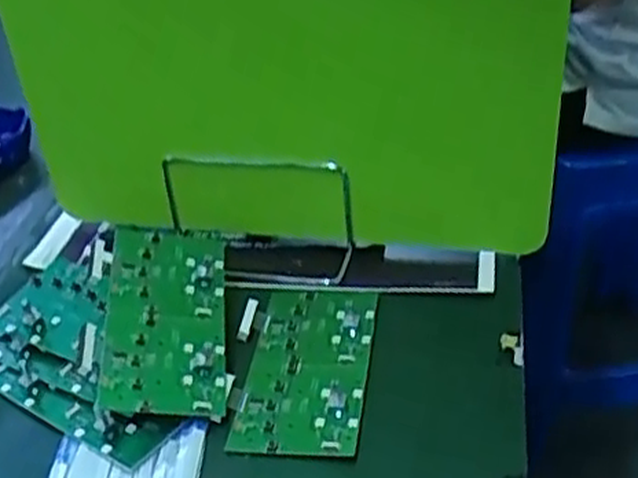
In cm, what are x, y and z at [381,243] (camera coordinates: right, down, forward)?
(5.1, 0.4, 68.8)

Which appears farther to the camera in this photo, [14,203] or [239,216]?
[14,203]

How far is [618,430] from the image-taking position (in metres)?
1.564

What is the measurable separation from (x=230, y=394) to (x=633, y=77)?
3.113 ft

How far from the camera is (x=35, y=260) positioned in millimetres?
709

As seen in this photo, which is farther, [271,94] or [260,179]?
[260,179]

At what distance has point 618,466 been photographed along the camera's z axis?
1.627 m

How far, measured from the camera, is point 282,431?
52.4cm

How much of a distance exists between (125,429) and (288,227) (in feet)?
0.806

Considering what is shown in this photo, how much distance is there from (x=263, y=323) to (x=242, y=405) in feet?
0.273

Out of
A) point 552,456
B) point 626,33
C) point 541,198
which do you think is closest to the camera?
point 541,198

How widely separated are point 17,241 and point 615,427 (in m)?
1.206

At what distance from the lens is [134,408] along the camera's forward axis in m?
0.524

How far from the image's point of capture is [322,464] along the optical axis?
495mm

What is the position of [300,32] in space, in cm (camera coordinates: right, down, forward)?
(-1.0, -10.6, 42.8)

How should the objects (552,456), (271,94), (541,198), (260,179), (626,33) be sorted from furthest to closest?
1. (552,456)
2. (626,33)
3. (260,179)
4. (541,198)
5. (271,94)

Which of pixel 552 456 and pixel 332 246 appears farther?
pixel 552 456

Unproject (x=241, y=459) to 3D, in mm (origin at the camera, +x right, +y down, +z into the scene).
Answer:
(-48, 136, 512)

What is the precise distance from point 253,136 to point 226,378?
0.171 metres

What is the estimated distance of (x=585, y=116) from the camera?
1243 millimetres

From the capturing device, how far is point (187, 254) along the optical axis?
62.6 centimetres

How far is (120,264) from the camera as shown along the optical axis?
0.611 metres

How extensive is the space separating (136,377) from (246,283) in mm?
143
